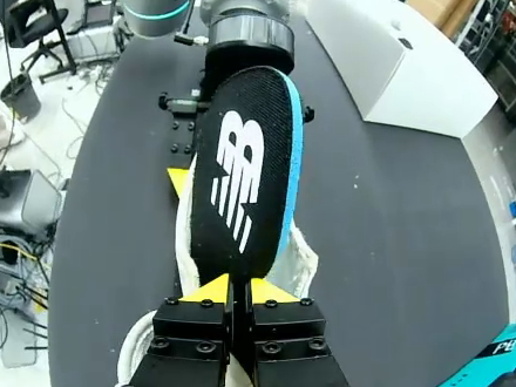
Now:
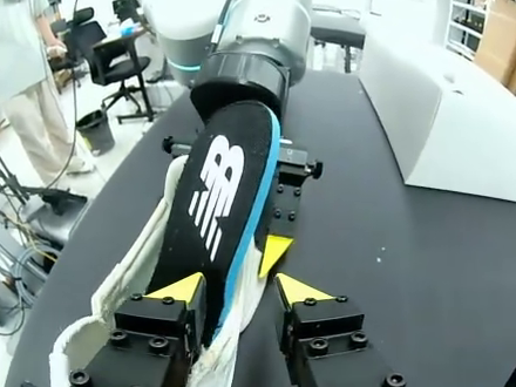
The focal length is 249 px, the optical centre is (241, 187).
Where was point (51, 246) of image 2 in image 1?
[6, 234]
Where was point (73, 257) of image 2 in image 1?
[69, 244]
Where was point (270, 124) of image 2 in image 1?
moved
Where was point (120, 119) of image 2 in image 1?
[42, 78]
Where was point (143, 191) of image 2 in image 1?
[122, 153]
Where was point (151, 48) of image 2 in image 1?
out of view
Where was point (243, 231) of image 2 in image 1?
moved
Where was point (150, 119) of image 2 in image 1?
[74, 72]
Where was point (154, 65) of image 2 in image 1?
[72, 15]
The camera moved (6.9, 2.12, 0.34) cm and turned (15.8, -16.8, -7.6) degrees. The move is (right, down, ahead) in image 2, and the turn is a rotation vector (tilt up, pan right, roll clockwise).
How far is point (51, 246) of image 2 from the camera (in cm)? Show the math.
Same point in image 1: (6, 234)
Lens distortion: too large to triangulate
Depth by eye ~ 81.9 cm
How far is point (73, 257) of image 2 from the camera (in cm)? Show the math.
Same point in image 1: (69, 244)
Lens distortion: too large to triangulate
Depth by eye ~ 23.2 cm
